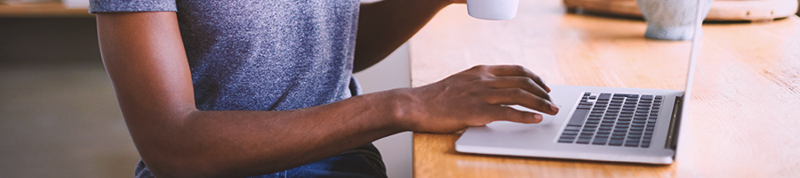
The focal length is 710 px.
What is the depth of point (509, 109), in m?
0.767
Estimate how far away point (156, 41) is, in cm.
75.4
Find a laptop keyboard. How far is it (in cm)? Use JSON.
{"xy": [613, 120], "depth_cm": 78.1}
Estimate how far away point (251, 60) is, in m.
0.925
